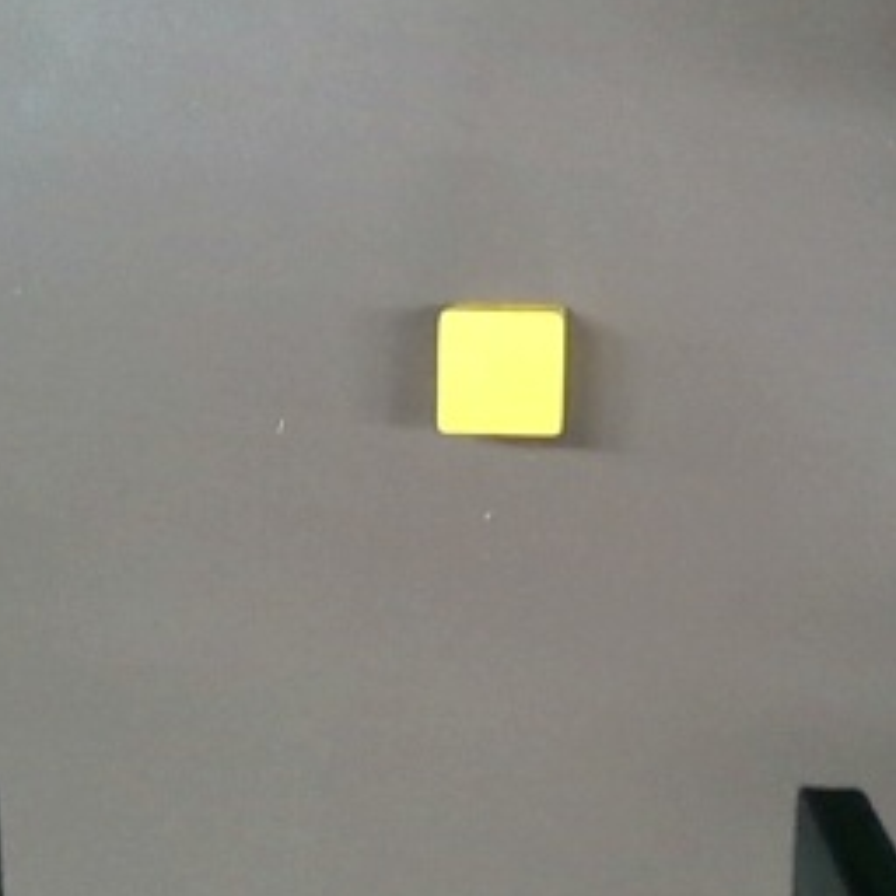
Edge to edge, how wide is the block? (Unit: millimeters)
54 millimeters
